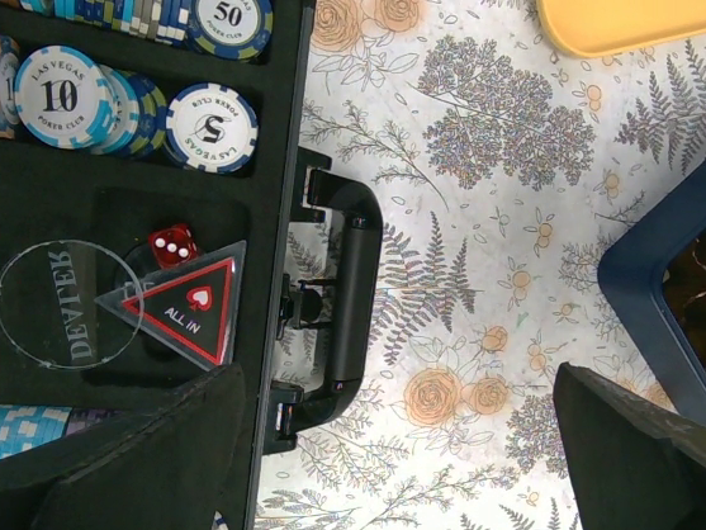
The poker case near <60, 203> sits 18 centimetres from the gripper's fingertips.
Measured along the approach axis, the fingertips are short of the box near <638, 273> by 15 centimetres.
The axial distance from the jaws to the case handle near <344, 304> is 12 centimetres.
